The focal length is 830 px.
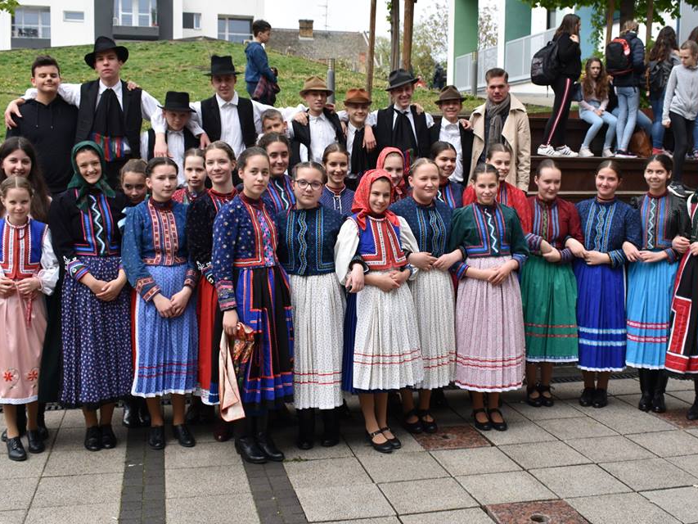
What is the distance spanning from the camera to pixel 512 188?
607 cm

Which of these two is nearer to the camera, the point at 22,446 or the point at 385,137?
the point at 22,446

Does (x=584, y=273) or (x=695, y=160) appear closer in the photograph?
(x=584, y=273)

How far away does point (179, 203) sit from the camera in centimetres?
532

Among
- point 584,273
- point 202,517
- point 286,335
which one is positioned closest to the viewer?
point 202,517

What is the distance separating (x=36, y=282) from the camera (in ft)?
16.6

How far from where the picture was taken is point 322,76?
74.2ft

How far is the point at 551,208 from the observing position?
605cm

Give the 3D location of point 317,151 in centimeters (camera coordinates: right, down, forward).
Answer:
(-25, -90, 678)

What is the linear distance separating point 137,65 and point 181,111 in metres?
18.9

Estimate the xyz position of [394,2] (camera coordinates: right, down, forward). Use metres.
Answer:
(0.75, -4.22, 13.48)

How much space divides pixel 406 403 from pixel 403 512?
1.45 meters

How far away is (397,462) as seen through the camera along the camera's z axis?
4.99 meters

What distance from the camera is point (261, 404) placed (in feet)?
16.3

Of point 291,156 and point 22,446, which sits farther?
point 291,156

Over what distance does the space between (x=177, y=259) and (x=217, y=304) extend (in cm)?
38

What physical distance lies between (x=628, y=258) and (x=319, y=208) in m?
2.35

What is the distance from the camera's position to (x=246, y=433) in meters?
5.03

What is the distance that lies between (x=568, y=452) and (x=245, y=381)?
81.0 inches

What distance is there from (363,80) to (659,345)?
61.0 ft

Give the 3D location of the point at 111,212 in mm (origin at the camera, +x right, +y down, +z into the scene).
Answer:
(-1480, -309, 5201)

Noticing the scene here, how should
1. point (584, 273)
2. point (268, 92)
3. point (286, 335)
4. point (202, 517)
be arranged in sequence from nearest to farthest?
point (202, 517) → point (286, 335) → point (584, 273) → point (268, 92)

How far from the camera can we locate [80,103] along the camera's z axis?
625 centimetres
